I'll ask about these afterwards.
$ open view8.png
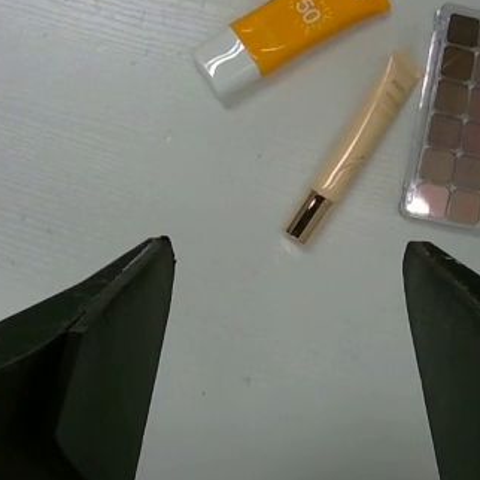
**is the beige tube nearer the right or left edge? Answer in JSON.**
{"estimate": "right"}

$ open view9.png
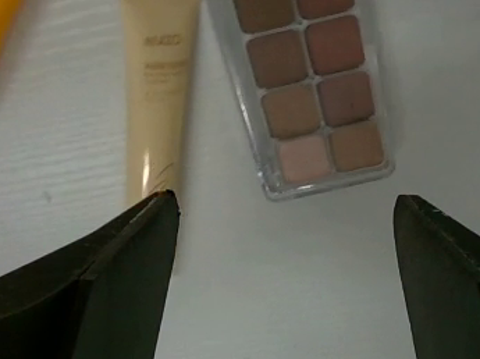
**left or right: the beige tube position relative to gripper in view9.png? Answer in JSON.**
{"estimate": "left"}

